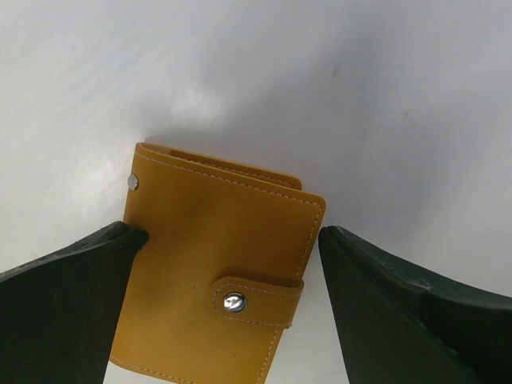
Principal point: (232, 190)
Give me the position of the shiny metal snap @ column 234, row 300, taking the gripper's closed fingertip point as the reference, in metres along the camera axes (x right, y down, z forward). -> 0.003, 0.026, -0.009
